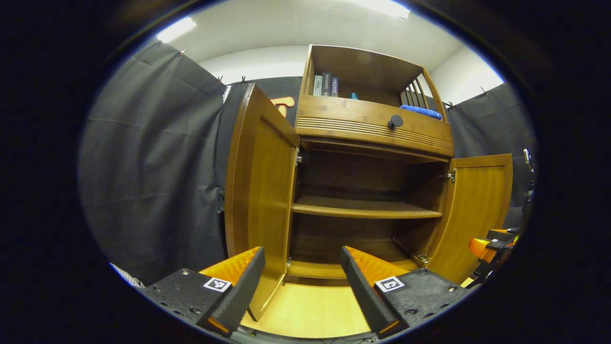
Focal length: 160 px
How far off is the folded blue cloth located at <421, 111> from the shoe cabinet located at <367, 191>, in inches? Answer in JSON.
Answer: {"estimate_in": 19.2}
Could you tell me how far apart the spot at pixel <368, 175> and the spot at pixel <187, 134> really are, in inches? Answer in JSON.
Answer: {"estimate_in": 39.8}
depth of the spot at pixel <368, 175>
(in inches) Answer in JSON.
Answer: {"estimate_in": 27.6}
